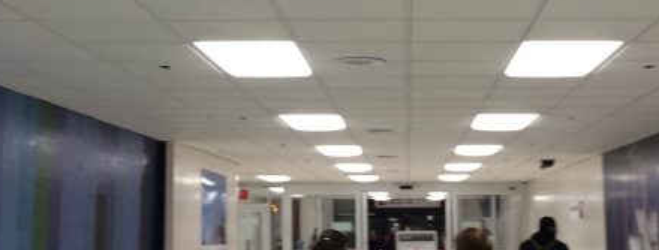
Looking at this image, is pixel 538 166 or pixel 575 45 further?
pixel 538 166

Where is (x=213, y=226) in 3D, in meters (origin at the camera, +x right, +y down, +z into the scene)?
(-1.59, 1.41, 11.98)

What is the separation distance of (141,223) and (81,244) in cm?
174

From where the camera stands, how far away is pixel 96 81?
606 cm

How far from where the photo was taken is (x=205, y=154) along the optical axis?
11.5m

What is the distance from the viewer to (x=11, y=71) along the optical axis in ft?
18.5

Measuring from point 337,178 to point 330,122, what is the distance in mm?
9533

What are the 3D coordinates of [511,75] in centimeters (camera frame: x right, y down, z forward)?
(124, -34, 572)

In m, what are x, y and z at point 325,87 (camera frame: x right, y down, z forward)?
(-0.02, -0.27, 6.25)

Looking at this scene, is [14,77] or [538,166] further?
[538,166]

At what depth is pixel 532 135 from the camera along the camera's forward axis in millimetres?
9345

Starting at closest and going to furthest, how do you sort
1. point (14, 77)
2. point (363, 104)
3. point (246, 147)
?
point (14, 77) → point (363, 104) → point (246, 147)

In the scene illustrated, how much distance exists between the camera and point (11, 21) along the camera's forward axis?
14.3ft

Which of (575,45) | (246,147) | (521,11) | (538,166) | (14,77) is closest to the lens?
(521,11)

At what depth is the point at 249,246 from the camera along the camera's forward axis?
725 inches

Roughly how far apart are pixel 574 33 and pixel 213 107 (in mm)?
3625

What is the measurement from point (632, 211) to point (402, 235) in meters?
4.03

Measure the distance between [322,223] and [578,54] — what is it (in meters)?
15.2

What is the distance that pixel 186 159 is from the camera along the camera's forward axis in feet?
34.7

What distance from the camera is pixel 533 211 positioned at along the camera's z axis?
18.2 m

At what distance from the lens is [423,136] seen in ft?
31.6

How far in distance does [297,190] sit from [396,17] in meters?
15.1
